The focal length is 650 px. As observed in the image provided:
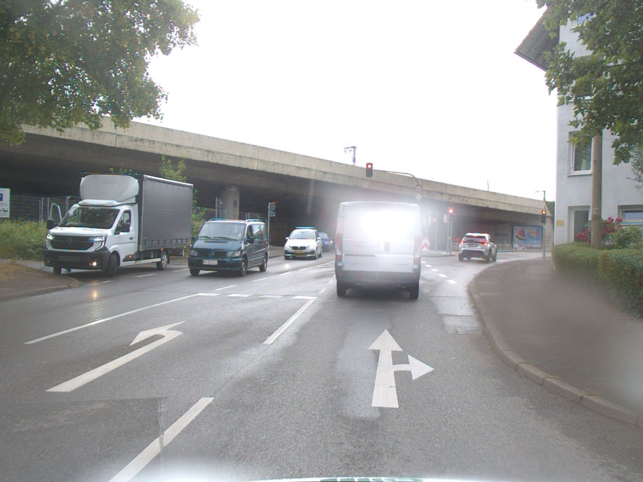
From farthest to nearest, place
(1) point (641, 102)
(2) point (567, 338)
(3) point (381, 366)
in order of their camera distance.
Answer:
1. (1) point (641, 102)
2. (2) point (567, 338)
3. (3) point (381, 366)

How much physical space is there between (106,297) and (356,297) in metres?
5.86

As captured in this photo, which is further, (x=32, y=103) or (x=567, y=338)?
(x=32, y=103)

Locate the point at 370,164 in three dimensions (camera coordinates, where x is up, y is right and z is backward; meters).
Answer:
(5.54, 3.72, -49.51)

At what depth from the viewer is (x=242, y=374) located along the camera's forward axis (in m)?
7.29

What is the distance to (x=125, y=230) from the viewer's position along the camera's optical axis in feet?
68.0

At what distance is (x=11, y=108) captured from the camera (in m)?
22.0

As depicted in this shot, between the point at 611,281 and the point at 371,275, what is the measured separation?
203 inches

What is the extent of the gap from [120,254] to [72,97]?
17.4 feet

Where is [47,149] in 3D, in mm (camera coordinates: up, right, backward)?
(5450, -17119, -40917)

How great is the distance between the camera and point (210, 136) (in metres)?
46.2

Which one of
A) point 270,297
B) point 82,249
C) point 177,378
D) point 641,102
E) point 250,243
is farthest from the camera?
point 250,243

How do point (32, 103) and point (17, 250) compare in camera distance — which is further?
point (17, 250)

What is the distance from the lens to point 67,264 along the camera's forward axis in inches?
787

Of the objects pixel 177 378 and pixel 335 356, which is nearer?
pixel 177 378

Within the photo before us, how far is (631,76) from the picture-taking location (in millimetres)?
10834

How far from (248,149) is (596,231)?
3402 centimetres

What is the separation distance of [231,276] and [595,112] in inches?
535

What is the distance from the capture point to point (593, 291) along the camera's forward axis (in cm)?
1517

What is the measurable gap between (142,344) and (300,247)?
1055 inches

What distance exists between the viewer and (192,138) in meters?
45.3

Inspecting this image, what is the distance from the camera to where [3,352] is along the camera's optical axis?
8531 mm

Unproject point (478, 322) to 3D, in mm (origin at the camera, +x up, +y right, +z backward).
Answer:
(-1455, 2956, -12127)
